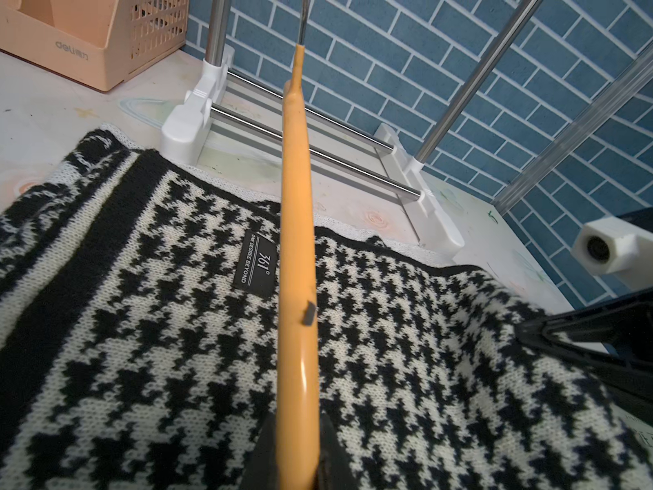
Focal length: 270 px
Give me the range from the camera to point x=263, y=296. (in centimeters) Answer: 19.1 centimeters
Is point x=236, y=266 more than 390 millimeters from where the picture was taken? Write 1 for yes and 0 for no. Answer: 0
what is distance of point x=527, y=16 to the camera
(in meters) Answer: 0.384 meters
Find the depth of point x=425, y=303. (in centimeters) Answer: 26.7 centimeters
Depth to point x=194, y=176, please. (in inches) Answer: 9.0 inches
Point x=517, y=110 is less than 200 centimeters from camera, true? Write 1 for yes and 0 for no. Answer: 1
